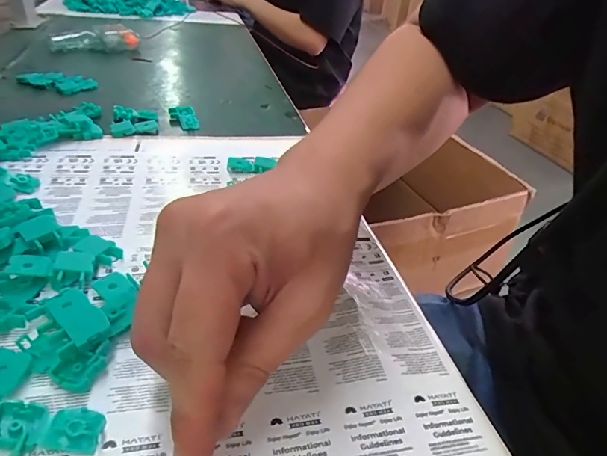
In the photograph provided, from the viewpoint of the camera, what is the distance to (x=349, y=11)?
1034mm

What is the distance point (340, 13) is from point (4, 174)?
0.885m

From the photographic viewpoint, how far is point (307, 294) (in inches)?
6.76

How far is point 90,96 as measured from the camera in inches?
20.06

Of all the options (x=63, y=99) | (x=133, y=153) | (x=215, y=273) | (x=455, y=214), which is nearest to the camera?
(x=215, y=273)

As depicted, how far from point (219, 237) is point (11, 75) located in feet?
1.694

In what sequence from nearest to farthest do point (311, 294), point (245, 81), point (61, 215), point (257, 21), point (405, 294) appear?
point (311, 294), point (405, 294), point (61, 215), point (245, 81), point (257, 21)

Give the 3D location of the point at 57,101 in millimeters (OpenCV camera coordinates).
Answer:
(-279, -144, 491)

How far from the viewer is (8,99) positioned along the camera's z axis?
1.524 feet

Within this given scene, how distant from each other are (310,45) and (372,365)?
91.7 cm

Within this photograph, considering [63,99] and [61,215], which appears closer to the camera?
[61,215]

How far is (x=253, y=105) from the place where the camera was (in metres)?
0.528

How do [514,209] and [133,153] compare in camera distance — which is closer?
[133,153]

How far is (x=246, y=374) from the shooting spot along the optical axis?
0.168 metres

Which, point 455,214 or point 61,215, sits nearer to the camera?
point 61,215

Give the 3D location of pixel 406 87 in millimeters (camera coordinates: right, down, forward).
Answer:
(69, -94, 291)

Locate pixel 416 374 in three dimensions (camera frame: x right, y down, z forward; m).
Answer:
(0.058, 0.076, 0.223)

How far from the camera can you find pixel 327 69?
1.100 m

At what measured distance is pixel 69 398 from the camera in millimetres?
195

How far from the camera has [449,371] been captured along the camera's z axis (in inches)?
8.98

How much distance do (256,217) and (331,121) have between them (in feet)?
0.387

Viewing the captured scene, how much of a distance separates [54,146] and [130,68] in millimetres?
266

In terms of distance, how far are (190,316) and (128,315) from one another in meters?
0.093
